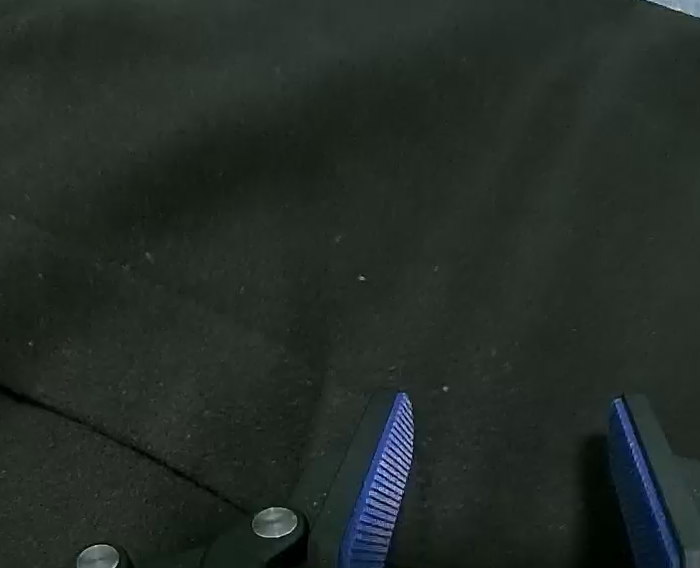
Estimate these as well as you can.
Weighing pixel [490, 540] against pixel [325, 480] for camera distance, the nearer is pixel [325, 480].
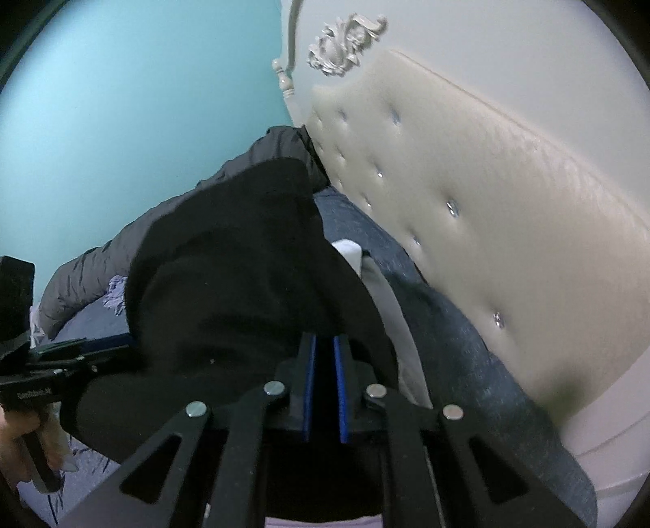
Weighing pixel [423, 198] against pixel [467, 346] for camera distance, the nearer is pixel [467, 346].
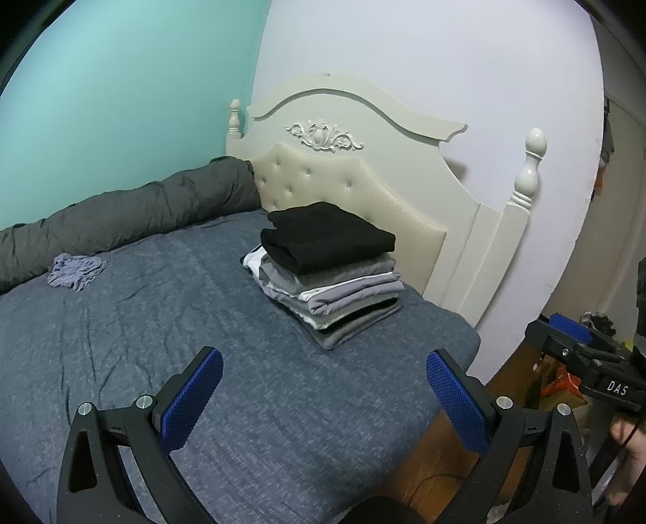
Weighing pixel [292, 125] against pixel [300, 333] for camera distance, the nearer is pixel [300, 333].
